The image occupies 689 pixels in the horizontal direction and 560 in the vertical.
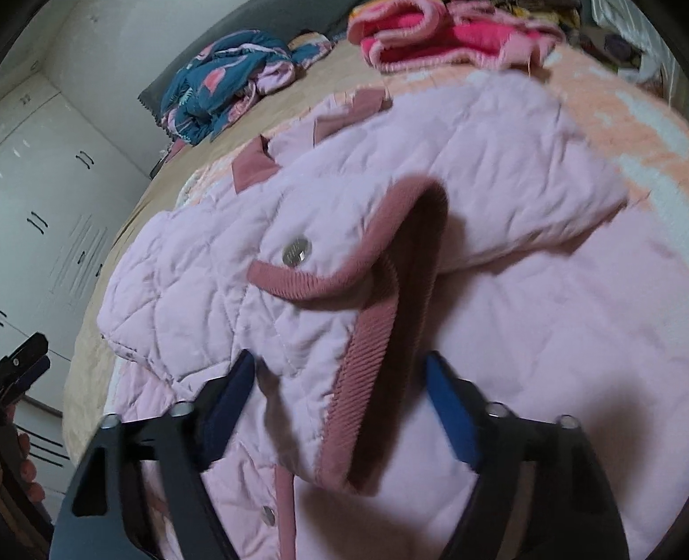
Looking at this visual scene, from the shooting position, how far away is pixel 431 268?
11.8 cm

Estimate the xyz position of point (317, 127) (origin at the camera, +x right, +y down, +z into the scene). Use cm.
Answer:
(-2.9, -16.5, 26.0)

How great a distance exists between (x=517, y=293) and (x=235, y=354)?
0.146m

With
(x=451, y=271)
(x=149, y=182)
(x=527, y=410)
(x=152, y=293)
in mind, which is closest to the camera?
(x=527, y=410)

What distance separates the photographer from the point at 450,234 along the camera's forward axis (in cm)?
13.1

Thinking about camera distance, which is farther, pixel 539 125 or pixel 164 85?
pixel 164 85

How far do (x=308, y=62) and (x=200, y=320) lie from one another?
3.905ft

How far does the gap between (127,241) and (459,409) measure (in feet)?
4.049

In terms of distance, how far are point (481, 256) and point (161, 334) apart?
20.5 cm

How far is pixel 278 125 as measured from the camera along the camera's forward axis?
521 mm

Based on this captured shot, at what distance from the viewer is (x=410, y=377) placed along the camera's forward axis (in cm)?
12.2

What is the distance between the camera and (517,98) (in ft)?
0.495

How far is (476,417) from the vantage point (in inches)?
2.61

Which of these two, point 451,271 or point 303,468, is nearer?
point 303,468

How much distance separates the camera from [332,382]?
0.322 feet

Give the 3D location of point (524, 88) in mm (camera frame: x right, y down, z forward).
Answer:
(162, -173, 156)

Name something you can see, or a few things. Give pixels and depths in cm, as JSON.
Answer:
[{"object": "sleeve cuff", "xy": [359, 362], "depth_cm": 9.7}]

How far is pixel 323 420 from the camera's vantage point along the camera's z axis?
0.094 meters
